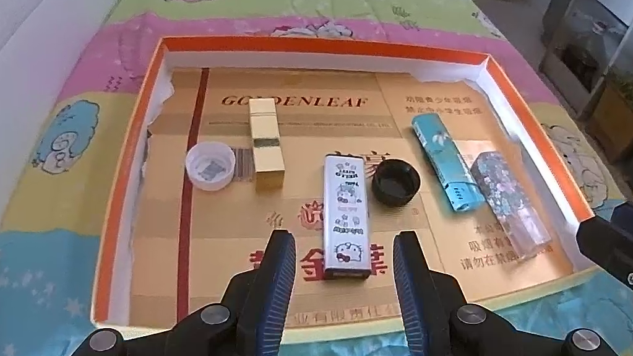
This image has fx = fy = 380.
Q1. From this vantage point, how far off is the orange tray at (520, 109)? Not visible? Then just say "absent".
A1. 30.6 centimetres.

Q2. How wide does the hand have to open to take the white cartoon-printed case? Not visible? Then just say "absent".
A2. 2.7 centimetres.

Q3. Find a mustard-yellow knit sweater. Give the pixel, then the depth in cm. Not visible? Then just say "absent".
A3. absent

